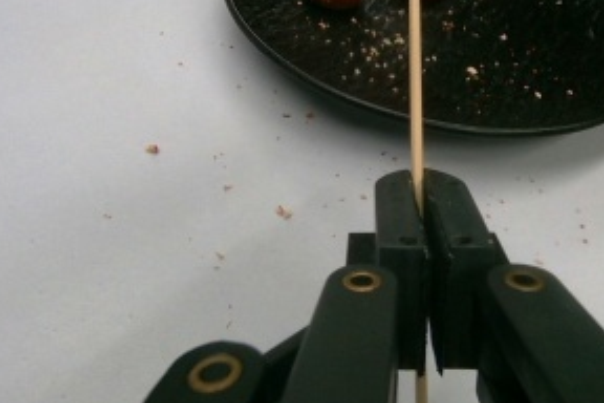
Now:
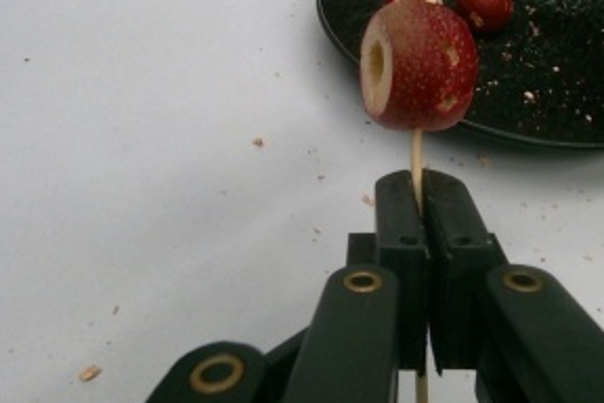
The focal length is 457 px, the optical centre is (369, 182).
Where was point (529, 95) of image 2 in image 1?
[472, 71]
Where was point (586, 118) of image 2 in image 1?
[535, 95]
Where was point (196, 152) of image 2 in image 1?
[75, 167]
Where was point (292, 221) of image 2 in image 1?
[190, 246]
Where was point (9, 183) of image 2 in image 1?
out of view
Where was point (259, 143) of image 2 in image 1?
[153, 151]
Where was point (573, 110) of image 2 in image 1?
[521, 86]
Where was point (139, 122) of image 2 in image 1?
[5, 135]
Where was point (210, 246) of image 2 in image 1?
[87, 287]
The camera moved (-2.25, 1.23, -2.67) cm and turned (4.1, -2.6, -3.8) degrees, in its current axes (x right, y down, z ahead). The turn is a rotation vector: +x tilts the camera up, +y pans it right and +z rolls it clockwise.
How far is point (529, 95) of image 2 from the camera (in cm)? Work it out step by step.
Same point in image 1: (472, 71)
Lens distortion: small
Corrected for the turn = (472, 71) rotated by (-4.1, 2.6, 3.8) degrees = (498, 112)
Parallax in x = 498 - 529 = -31 px
Pixels from centre = 498 - 369 = 129 px
Depth = (focal length × move right - pixels from centre × move ahead) / parallax = (457 × (-2.25) - 129 × (-2.67)) / (-31) = (-1028.25 - (-344.43)) / (-31) = -683.82 / (-31) = 22.1 cm
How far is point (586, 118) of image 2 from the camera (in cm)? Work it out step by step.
Same point in image 1: (535, 95)
Lens distortion: small
Corrected for the turn = (535, 95) rotated by (-4.1, 2.6, 3.8) degrees = (561, 139)
Parallax in x = 561 - 586 = -25 px
Pixels from centre = 561 - 369 = 192 px
Depth = (focal length × move right - pixels from centre × move ahead) / parallax = (457 × (-2.25) - 192 × (-2.67)) / (-25) = (-1028.25 - (-512.64)) / (-25) = -515.61 / (-25) = 20.6 cm
